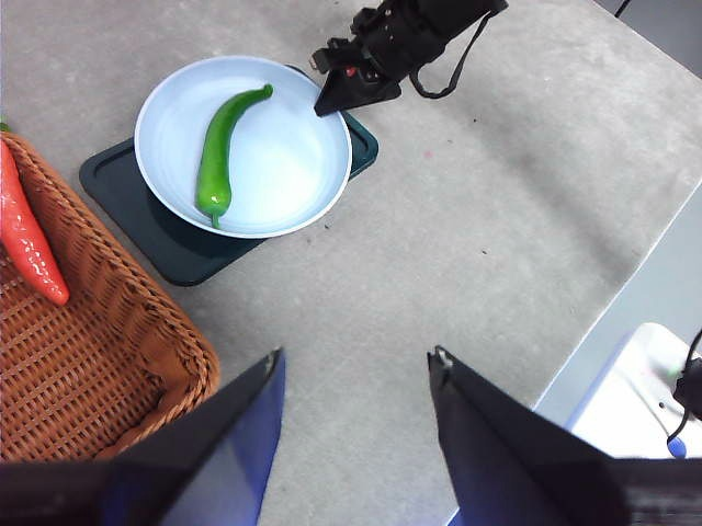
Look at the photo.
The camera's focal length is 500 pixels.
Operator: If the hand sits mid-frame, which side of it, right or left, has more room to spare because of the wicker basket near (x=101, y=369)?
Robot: right
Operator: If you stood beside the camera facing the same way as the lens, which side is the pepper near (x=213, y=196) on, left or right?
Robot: left
